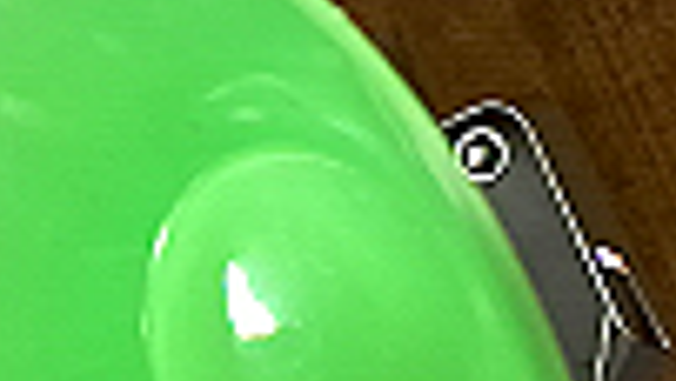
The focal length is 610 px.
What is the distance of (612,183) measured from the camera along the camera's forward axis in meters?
0.810

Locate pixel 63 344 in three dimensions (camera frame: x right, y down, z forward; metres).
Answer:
(-0.080, 0.046, 0.187)

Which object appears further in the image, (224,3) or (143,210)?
(143,210)

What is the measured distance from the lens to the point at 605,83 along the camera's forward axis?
31.87 inches

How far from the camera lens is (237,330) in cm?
18.2

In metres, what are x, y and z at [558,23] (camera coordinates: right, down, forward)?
(0.313, -0.238, 0.843)

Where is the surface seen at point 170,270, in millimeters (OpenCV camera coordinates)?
(-51, 25, 192)

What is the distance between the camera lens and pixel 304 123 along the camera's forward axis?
160 mm

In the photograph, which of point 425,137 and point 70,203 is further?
point 70,203

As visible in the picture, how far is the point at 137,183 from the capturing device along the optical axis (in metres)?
0.186

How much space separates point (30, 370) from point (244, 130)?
0.094 meters

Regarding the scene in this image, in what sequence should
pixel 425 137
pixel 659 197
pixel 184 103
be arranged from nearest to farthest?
1. pixel 425 137
2. pixel 184 103
3. pixel 659 197

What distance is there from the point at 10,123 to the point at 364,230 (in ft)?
0.318

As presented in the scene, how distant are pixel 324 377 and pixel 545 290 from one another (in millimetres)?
444

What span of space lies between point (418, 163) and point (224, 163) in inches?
3.70

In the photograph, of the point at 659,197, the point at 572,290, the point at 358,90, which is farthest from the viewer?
the point at 659,197

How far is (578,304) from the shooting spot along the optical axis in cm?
54.2

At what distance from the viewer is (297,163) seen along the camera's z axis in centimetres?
17.4

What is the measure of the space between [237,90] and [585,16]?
78.8 cm

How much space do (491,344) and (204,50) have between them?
0.321 ft

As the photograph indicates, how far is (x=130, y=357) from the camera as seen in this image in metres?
0.193

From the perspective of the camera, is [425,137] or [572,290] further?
[572,290]

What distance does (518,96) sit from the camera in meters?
0.880
